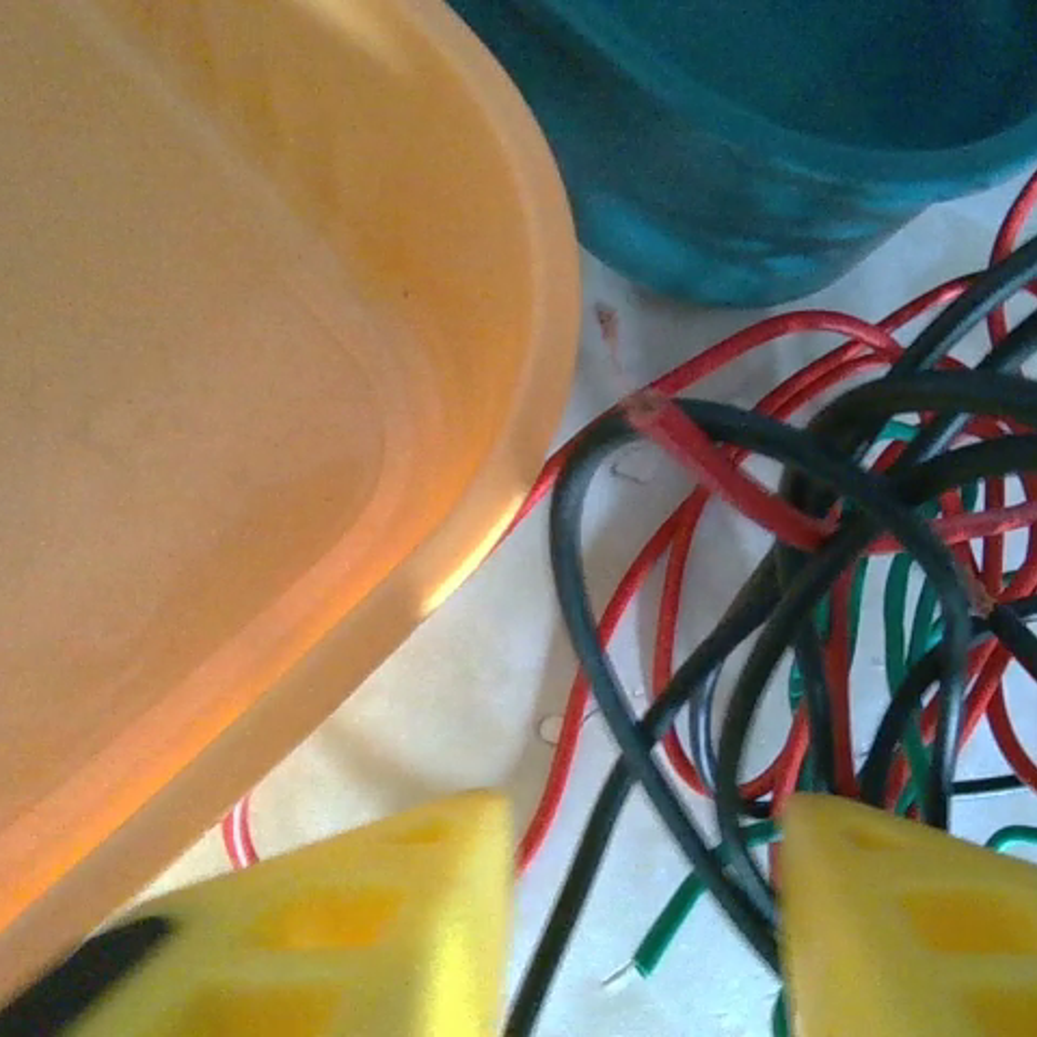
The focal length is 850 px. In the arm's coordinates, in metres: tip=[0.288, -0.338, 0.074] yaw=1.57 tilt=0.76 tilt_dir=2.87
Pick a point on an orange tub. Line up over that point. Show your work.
Orange tub: at (221, 433)
Spot straight below the gripper: (561, 808)
Offset right in the picture ≈ -0.062 m
Offset up in the picture ≈ 0.062 m
Picture right, in the arm's axes = (cos(yaw), sin(yaw)) = (cos(1.57), sin(1.57)) = (0.001, 1.000)
Picture up, in the arm's axes = (-sin(yaw), cos(yaw)) = (-1.000, 0.001)
Move = offset right × picture right + offset up × picture up = -0.062 × (0.001, 1.000) + 0.062 × (-1.000, 0.001) = (-0.062, -0.062) m
Target = tip + move = (0.288, -0.338) + (-0.062, -0.062) = (0.226, -0.400) m
Length of the move = √((-0.062)² + (-0.062)²) = 0.088 m
Lined up already (within 0.02 m)? 0.088 ≥ 0.02, so no
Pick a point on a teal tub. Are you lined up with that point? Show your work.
Teal tub: at (826, 152)
Spot straight below the gripper: (561, 808)
Offset right in the picture ≈ 0.020 m
Offset up in the picture ≈ 0.084 m
Picture right, in the arm's axes = (cos(yaw), sin(yaw)) = (cos(1.57), sin(1.57)) = (0.001, 1.000)
Picture up, in the arm's axes = (-sin(yaw), cos(yaw)) = (-1.000, 0.001)
Move = offset right × picture right + offset up × picture up = 0.020 × (0.001, 1.000) + 0.084 × (-1.000, 0.001) = (-0.084, 0.020) m
Target = tip + move = (0.288, -0.338) + (-0.084, 0.020) = (0.204, -0.318) m
Length of the move = √((-0.084)² + 0.020²) = 0.086 m
Lined up (within 0.02 m)? 0.086 ≥ 0.02, so no
